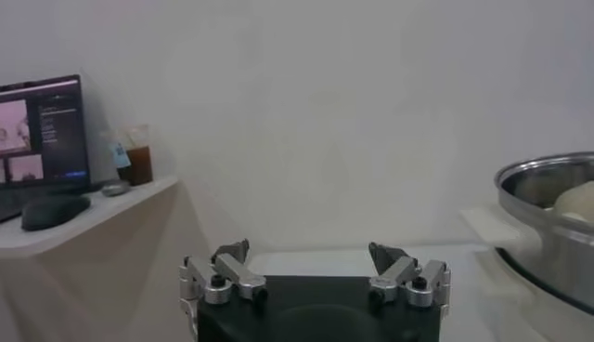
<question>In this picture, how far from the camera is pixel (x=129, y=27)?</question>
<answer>26.3 in</answer>
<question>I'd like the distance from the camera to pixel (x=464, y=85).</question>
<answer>22.6 in</answer>
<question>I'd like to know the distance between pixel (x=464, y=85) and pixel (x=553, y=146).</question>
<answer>8.0 in</answer>
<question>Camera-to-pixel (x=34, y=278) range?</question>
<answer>35.3 in</answer>
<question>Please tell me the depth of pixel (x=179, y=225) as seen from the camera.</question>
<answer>29.9 in</answer>
